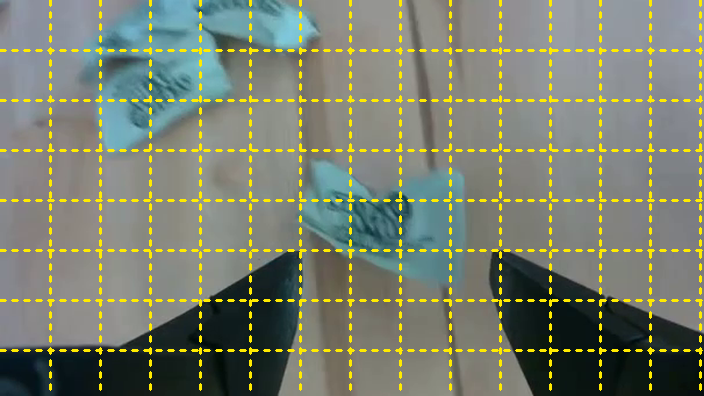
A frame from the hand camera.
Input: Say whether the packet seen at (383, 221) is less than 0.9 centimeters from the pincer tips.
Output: No
